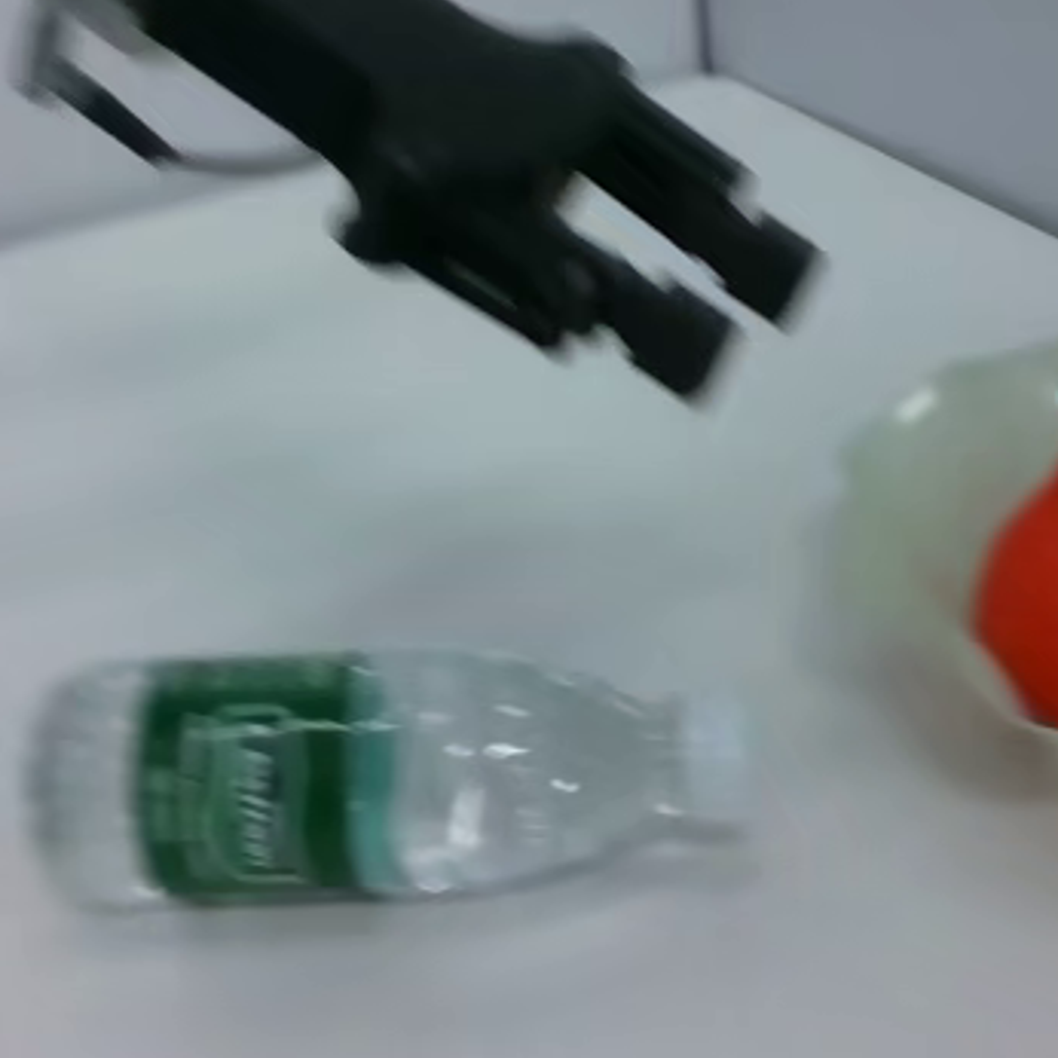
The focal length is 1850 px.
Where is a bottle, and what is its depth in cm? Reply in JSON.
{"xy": [353, 778], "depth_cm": 44.2}
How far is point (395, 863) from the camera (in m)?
0.448
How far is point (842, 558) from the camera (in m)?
0.500
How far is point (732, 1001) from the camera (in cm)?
43.2
